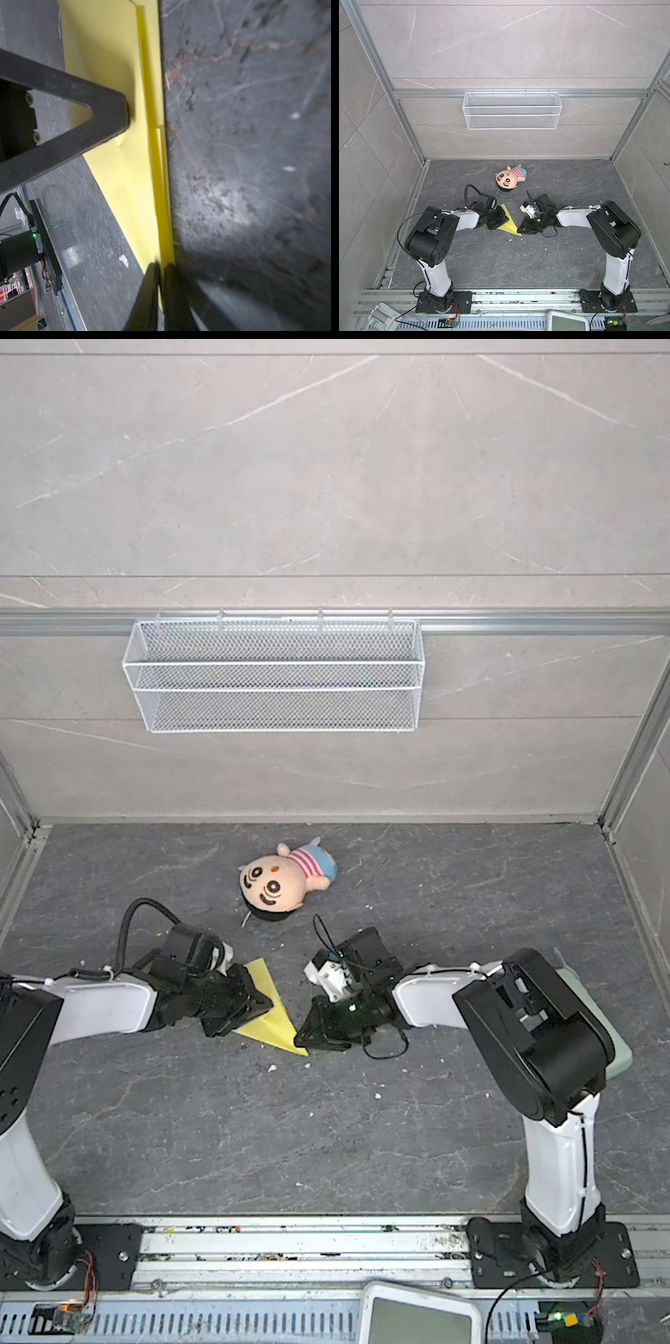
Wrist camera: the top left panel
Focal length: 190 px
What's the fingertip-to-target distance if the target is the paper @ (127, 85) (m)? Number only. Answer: 0.089
